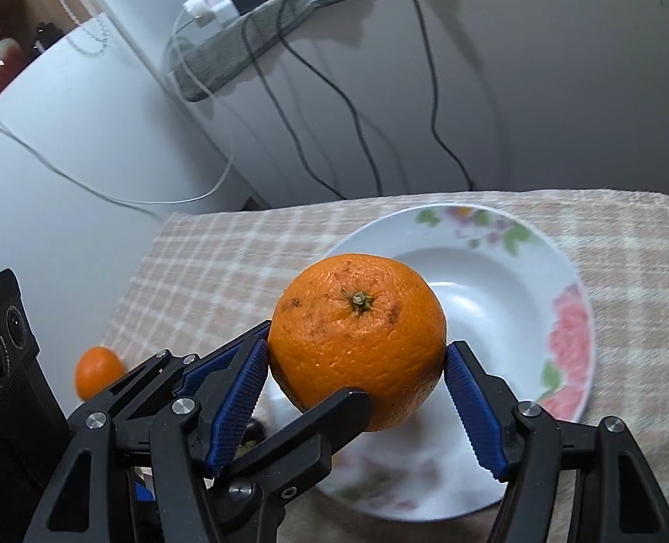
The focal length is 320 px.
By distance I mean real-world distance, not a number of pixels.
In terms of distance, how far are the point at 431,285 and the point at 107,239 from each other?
1.591 feet

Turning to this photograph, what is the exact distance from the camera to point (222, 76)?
40.1 centimetres

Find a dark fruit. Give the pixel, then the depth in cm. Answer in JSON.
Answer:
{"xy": [256, 430], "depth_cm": 18.8}

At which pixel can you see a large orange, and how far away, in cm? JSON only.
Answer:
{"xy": [356, 339], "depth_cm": 10.0}

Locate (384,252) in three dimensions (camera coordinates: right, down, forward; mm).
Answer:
(33, -13, 206)

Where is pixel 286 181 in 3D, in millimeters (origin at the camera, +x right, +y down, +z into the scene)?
(-94, -171, 593)

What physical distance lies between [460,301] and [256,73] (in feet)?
1.362

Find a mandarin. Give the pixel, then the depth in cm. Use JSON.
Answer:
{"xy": [98, 370], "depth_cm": 27.7}

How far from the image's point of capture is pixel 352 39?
0.304 metres

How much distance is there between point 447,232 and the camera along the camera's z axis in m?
0.188

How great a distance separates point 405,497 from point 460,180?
42.9cm

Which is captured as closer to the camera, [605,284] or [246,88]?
[605,284]

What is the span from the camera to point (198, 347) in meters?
0.280

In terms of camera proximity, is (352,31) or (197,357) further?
(352,31)

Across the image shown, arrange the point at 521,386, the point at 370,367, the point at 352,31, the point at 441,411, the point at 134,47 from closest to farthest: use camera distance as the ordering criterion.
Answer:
the point at 370,367, the point at 521,386, the point at 441,411, the point at 352,31, the point at 134,47

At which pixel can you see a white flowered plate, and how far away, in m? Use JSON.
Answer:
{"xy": [574, 329], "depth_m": 0.117}

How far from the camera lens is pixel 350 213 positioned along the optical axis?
0.282 meters

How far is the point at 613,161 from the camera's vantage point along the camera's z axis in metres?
0.277

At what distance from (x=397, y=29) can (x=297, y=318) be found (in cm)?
33.7

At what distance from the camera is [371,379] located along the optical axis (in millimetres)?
98

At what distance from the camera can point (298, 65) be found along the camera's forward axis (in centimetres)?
36.1
